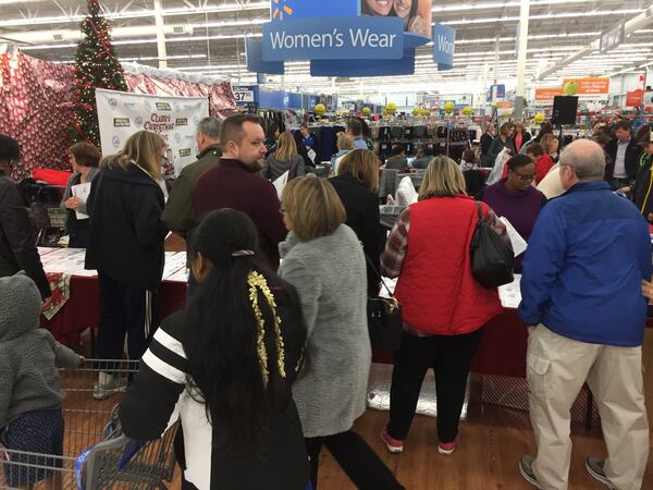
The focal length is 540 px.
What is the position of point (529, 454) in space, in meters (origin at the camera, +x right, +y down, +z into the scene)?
(1.04, 1.08, 2.79)

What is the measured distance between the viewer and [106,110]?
5.18 meters

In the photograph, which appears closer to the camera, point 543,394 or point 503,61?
point 543,394

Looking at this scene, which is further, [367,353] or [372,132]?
[372,132]

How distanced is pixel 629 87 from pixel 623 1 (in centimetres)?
1916

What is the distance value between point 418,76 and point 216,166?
104 ft

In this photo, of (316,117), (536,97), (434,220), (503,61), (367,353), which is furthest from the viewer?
(503,61)

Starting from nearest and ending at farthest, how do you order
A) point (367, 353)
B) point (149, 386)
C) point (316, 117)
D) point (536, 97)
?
point (149, 386) → point (367, 353) → point (316, 117) → point (536, 97)

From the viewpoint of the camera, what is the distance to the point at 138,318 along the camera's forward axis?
3074mm

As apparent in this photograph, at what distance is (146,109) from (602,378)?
5.04m

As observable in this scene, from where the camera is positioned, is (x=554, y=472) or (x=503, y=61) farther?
(x=503, y=61)

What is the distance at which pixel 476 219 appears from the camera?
2.34 metres

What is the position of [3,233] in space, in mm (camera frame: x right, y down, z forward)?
(-1710, -61, 2879)

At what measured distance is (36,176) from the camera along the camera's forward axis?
15.0 feet

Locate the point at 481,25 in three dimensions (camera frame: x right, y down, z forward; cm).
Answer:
(541, -764, 1894)

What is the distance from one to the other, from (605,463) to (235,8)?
1524cm

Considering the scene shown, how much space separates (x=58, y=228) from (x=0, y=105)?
2.38 metres

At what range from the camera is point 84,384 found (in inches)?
131

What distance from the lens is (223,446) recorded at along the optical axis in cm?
131

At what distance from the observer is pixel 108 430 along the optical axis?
1554 mm

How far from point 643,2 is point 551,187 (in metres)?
15.5

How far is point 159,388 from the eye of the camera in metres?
1.25

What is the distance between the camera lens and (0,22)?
16.2 m
